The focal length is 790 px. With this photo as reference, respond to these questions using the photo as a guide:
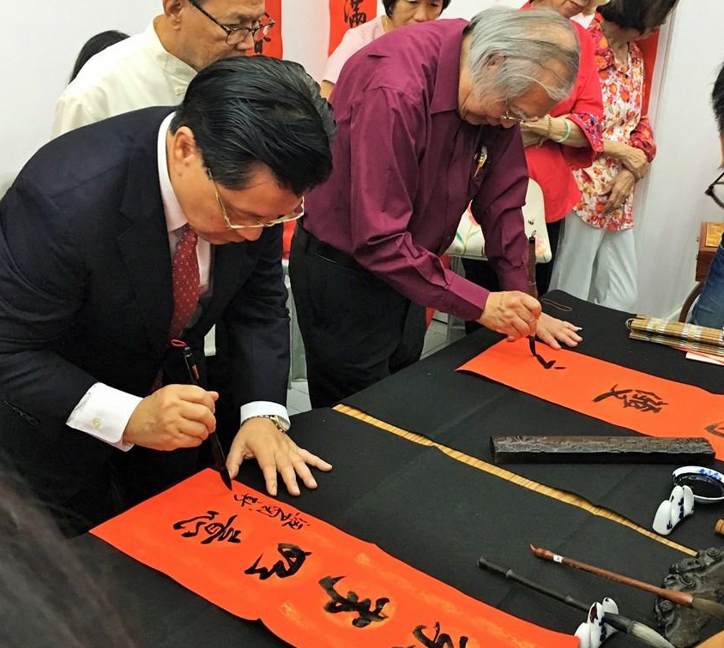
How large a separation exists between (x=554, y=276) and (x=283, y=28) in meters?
1.50

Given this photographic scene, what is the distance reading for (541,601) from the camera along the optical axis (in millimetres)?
993

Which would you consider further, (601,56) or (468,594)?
(601,56)

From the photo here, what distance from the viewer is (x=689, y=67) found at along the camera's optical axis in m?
3.35

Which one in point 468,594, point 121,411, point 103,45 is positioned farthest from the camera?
point 103,45

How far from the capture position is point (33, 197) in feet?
3.72

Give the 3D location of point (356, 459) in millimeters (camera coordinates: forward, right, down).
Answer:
(1276, -9, 220)

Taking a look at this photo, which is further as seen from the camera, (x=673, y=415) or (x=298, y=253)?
(x=298, y=253)

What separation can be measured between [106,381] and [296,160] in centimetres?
55

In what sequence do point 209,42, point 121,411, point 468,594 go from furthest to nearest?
point 209,42 → point 121,411 → point 468,594

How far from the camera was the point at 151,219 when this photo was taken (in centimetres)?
120

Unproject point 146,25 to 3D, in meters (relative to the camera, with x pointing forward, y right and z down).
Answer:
(2.65, -0.72, -1.00)

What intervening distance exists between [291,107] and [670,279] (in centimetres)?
335

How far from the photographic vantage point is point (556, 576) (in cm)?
103

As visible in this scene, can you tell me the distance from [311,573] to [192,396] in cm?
31

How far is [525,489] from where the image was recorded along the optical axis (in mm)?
1216

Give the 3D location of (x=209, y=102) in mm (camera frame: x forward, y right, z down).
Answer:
(1080, -208, -303)

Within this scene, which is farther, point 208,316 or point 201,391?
point 208,316

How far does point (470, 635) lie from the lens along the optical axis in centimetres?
93

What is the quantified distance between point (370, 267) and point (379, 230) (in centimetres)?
9

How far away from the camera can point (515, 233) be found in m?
1.92

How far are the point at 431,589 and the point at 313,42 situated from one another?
2.86 metres

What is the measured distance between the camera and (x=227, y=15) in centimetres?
168
